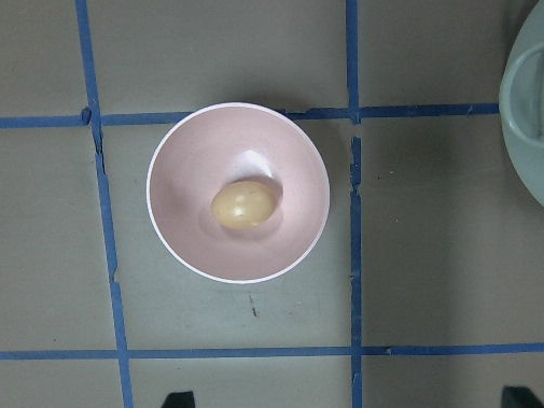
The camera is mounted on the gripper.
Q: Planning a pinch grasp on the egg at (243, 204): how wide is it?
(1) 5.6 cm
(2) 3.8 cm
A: 1
